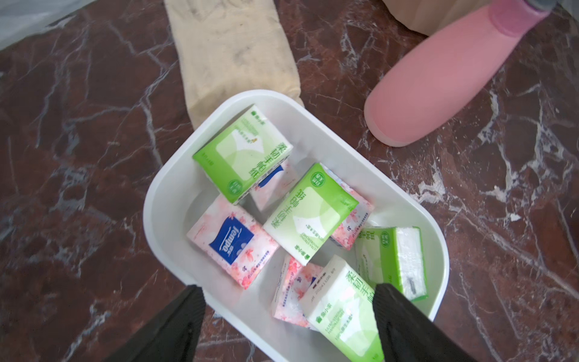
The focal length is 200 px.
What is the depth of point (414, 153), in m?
0.272
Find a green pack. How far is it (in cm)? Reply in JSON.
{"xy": [389, 248], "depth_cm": 17.0}
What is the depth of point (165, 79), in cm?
24.3
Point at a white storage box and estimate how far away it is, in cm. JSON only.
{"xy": [181, 192], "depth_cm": 19.6}
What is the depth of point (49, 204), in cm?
20.2
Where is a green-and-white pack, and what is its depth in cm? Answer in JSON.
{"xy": [250, 148], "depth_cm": 17.9}
